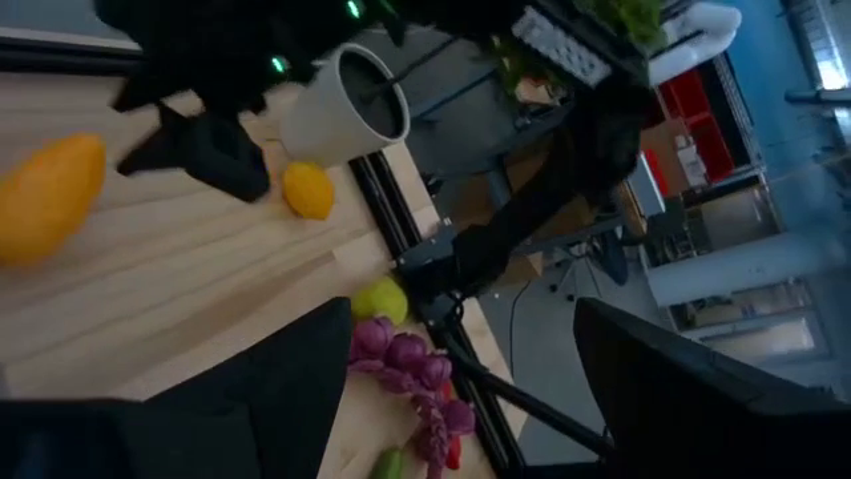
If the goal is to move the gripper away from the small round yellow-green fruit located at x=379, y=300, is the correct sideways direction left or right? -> Right.
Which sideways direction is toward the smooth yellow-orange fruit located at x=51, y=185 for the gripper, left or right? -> Left.
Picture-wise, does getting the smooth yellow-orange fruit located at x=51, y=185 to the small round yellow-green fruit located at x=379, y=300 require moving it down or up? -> Down.
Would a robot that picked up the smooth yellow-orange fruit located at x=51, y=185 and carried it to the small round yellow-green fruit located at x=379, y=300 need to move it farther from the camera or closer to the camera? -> Farther.
